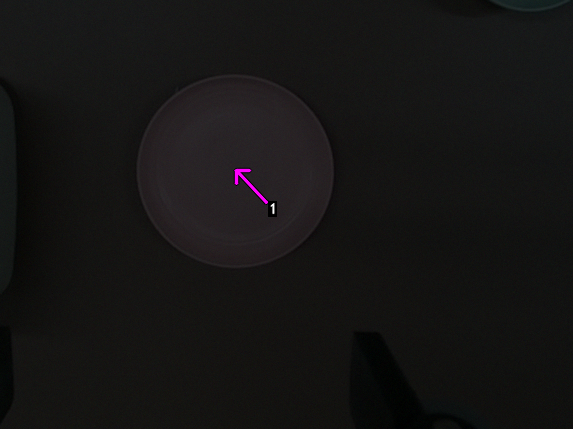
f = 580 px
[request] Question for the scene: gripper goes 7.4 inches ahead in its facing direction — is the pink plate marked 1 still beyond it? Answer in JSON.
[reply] {"answer": true}
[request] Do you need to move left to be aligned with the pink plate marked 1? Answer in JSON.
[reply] {"answer": false}
